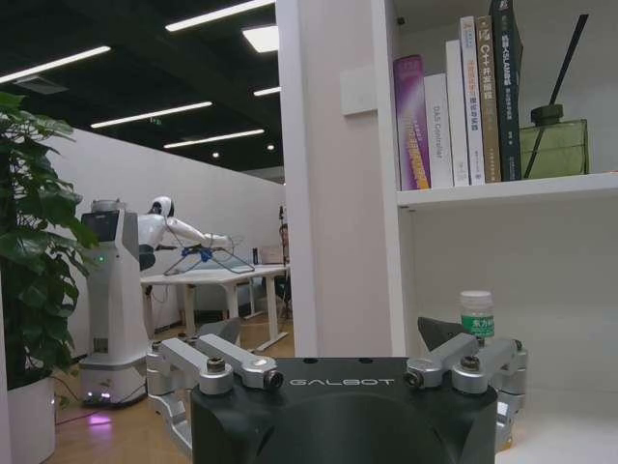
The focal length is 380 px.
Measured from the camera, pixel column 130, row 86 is 655 centimetres away.
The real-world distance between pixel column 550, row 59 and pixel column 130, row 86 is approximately 720 centimetres.
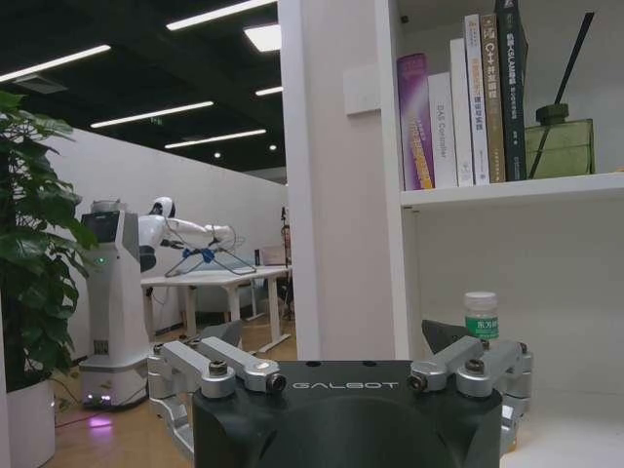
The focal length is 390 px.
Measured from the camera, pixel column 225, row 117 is 697 centimetres away.
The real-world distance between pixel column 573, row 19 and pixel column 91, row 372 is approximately 275 centimetres.
